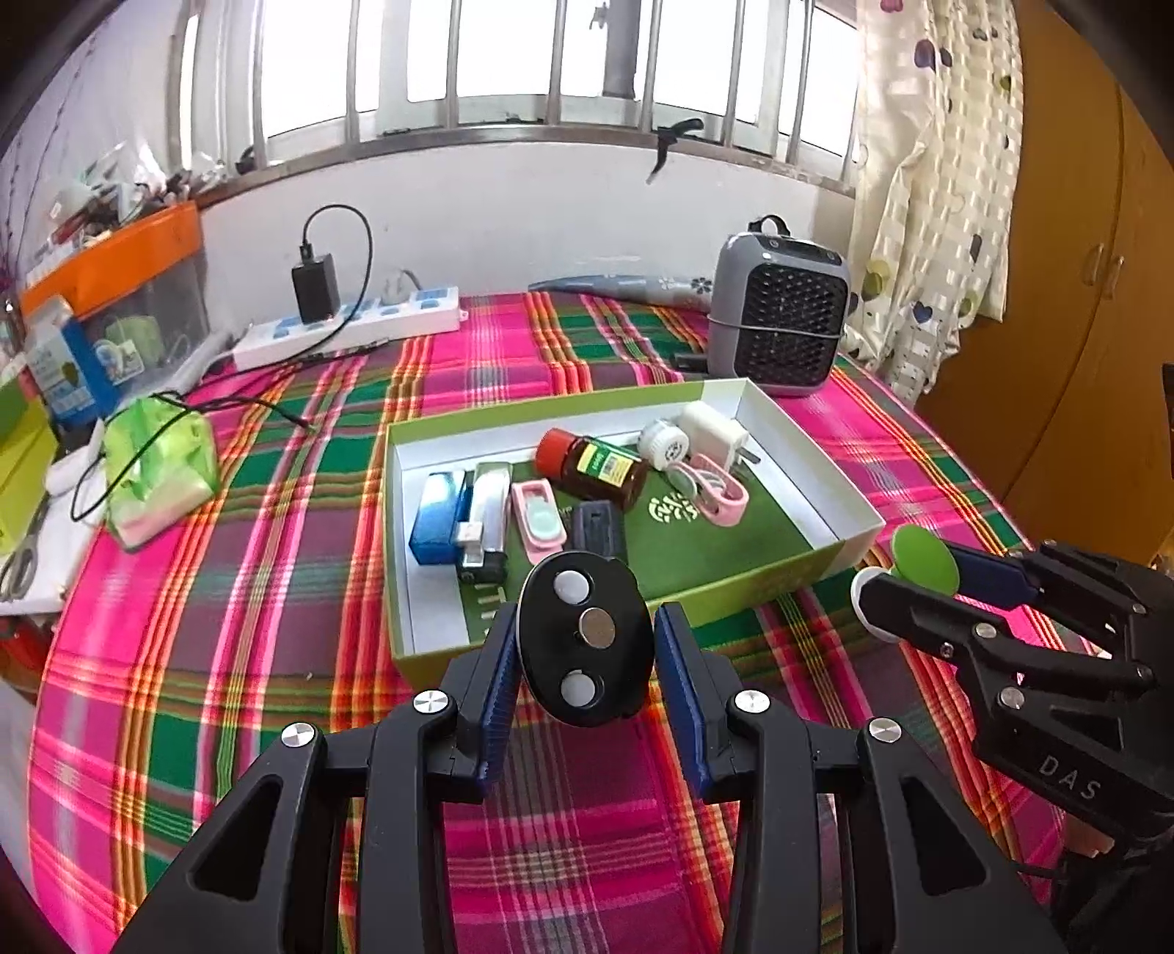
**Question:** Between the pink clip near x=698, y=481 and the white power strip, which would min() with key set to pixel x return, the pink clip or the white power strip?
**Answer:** The white power strip.

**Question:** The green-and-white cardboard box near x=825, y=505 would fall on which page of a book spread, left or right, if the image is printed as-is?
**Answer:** Right.

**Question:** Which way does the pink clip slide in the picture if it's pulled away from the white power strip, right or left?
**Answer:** Right.

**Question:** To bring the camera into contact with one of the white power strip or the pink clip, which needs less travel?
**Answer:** The pink clip.

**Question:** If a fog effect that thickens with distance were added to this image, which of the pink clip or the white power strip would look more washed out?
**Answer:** The white power strip.

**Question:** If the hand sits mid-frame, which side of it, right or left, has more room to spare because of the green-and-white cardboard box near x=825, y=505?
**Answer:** Left.

